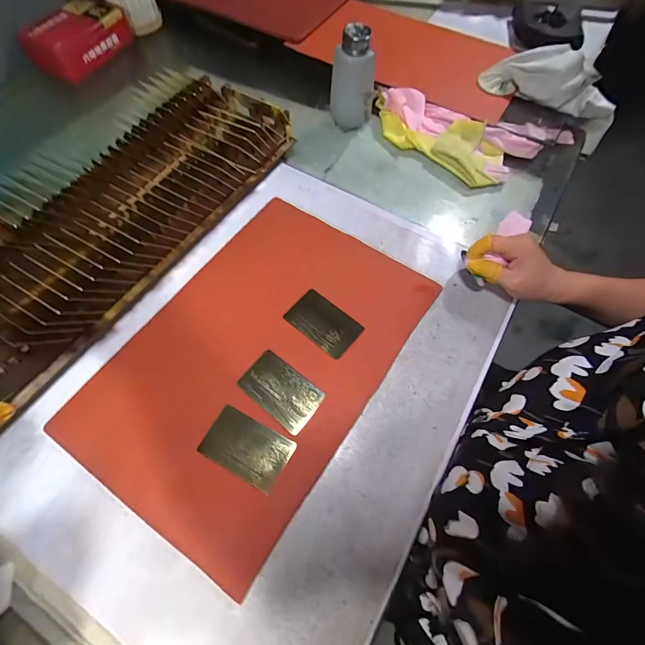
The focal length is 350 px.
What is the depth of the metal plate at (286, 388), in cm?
37.6
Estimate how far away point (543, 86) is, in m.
0.520
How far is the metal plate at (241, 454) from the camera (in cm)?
35.2
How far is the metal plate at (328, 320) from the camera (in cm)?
41.1
